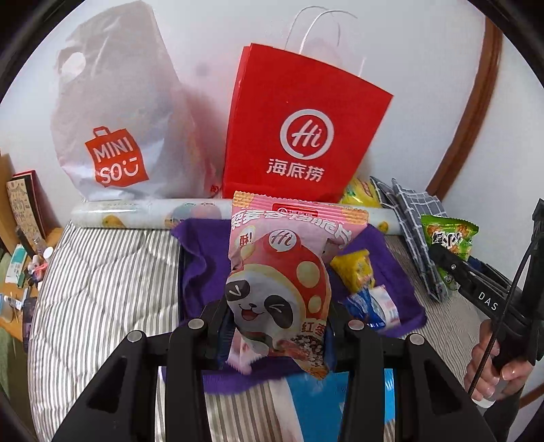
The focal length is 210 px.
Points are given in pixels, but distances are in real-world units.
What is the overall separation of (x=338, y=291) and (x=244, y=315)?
0.760 feet

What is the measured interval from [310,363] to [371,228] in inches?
13.18

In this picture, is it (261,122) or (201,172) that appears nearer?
(261,122)

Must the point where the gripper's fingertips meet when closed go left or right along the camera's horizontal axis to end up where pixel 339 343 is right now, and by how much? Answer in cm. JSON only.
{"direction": "right", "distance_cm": 2.4}

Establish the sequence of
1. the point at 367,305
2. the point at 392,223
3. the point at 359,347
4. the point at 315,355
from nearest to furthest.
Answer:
the point at 359,347, the point at 315,355, the point at 367,305, the point at 392,223

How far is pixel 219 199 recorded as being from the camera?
0.967 feet

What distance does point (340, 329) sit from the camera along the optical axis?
0.07 meters

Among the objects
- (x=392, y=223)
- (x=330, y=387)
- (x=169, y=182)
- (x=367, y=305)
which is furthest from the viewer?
(x=392, y=223)

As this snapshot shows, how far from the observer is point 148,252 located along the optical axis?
0.26 meters

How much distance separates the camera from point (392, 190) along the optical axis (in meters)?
0.47

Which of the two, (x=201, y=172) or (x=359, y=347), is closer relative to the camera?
(x=359, y=347)

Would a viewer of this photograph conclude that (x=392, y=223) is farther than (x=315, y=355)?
Yes

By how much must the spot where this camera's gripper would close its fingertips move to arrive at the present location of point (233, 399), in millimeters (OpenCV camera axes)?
(-43, 136, 29)

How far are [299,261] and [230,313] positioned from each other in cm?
4.0

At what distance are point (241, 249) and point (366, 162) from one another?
51.5cm

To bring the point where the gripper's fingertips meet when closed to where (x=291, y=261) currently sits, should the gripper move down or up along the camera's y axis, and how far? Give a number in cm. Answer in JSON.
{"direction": "up", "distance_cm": 2.3}

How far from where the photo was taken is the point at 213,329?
7.4 centimetres

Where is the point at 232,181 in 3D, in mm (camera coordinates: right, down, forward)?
(-73, -82, 332)

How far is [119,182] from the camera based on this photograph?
23.2 centimetres

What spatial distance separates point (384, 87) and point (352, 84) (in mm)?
219

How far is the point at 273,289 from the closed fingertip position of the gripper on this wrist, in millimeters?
54

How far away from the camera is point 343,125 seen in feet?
0.93

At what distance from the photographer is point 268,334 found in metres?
0.09

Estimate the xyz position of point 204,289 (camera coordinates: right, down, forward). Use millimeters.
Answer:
(-88, 71, 238)

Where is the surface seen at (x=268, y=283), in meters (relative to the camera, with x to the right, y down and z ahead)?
(-0.003, 0.020, 0.078)

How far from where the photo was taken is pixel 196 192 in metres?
0.32

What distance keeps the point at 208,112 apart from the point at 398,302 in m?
0.47
